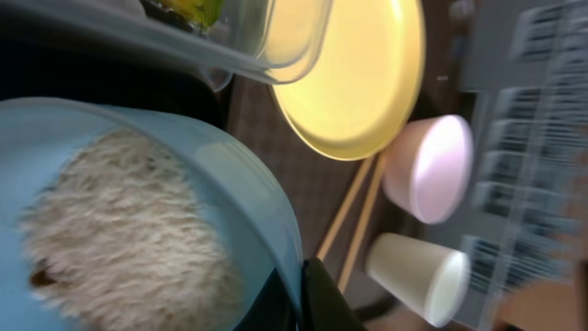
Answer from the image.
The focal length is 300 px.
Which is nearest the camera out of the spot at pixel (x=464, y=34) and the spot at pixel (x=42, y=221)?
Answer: The spot at pixel (x=42, y=221)
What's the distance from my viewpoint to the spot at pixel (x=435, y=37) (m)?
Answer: About 0.346 m
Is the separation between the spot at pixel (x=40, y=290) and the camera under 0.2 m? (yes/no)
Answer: Yes
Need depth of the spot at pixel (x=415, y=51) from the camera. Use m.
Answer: About 0.295 m
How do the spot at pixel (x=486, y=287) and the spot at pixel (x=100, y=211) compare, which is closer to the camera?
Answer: The spot at pixel (x=100, y=211)
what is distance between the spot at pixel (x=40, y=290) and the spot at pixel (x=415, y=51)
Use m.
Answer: About 0.323 m
